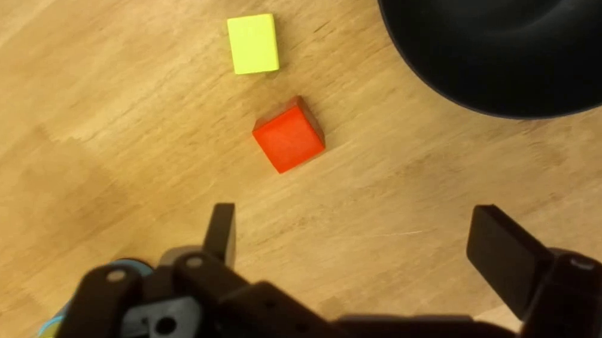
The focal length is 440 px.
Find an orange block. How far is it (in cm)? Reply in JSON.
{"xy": [289, 134], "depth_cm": 28.9}
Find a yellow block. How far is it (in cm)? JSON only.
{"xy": [252, 29], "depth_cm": 26.6}
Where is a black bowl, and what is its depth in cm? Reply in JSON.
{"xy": [518, 24], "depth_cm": 27.4}
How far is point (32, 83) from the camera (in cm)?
32.2
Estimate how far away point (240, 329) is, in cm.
9.0
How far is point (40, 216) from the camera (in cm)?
36.8
